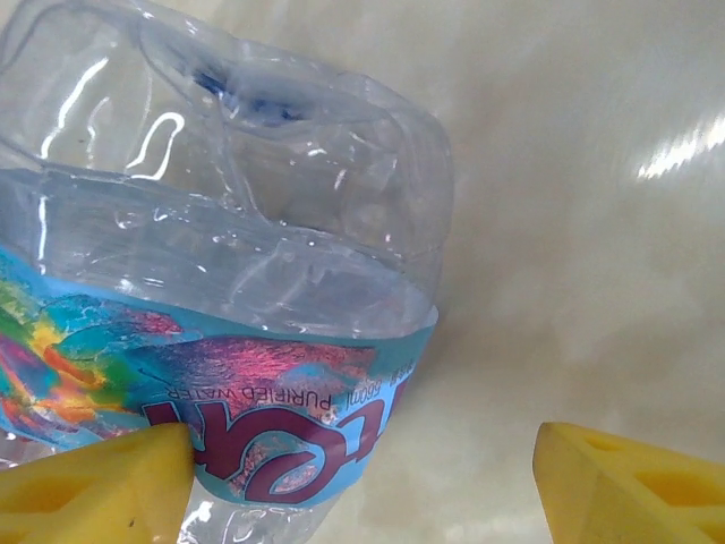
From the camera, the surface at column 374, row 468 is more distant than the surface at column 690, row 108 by 51mm.
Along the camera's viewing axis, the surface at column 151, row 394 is 78mm out.
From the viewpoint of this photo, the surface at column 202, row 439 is 82mm away.
